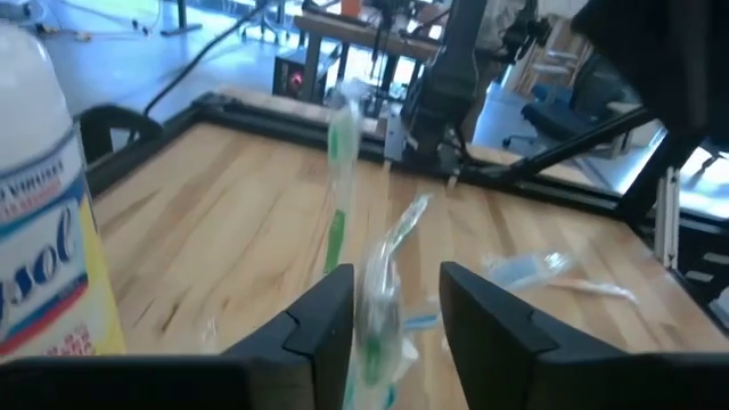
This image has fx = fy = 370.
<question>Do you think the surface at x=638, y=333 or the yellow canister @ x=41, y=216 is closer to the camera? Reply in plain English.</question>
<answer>The closer one is the yellow canister @ x=41, y=216.</answer>
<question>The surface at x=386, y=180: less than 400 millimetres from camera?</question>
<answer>no</answer>
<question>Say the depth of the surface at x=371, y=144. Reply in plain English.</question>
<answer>Its depth is about 616 millimetres.</answer>
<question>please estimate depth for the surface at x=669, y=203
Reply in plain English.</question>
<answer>546 millimetres or so.</answer>
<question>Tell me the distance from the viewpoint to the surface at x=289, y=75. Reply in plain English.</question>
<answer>Approximately 2321 millimetres.</answer>
